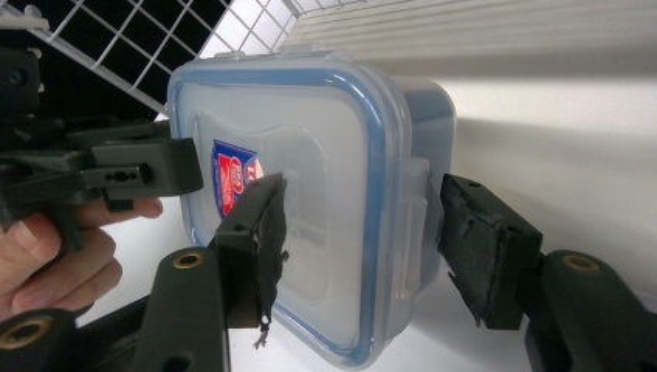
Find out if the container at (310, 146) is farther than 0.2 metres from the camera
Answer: No
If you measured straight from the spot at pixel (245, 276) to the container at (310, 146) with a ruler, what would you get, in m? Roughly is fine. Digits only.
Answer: 0.04
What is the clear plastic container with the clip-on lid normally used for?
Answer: Storing food
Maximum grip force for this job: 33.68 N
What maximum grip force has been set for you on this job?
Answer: 33.68 N
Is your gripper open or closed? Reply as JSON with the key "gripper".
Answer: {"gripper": "open"}
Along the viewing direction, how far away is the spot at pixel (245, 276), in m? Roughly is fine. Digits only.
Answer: 0.07
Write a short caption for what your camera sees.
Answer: Gripper around a clear lidded container
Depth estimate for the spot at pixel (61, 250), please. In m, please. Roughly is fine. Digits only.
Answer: 0.18
